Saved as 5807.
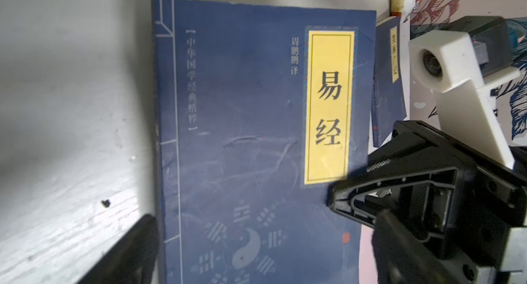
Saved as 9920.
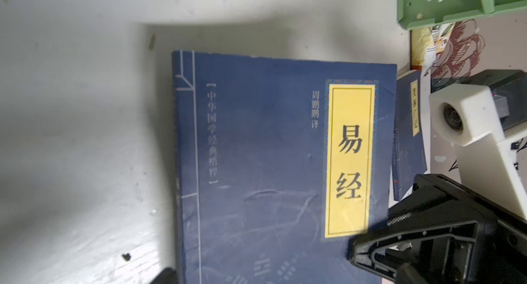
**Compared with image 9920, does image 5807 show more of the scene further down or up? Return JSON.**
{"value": "down"}

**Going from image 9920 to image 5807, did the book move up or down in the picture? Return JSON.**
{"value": "up"}

